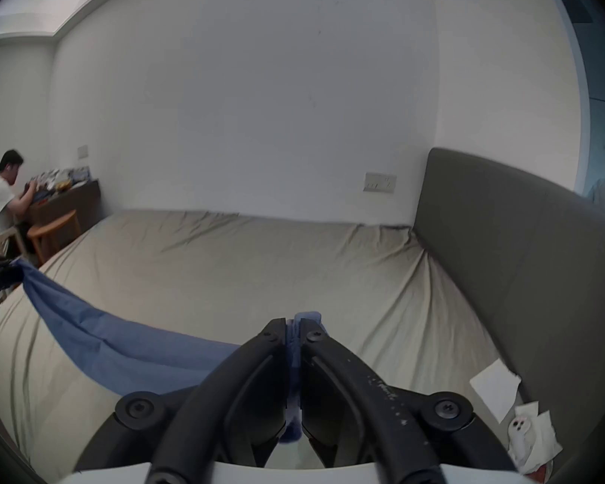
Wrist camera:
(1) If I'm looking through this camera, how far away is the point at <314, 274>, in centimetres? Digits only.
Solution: 75.4
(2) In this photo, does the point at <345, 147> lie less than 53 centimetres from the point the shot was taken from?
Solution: No
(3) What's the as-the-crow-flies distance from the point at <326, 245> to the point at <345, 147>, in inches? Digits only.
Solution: 19.6
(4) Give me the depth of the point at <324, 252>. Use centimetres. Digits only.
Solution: 89.5
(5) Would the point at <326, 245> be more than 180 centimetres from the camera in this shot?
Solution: No
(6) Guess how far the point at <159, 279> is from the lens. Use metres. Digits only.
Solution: 0.640
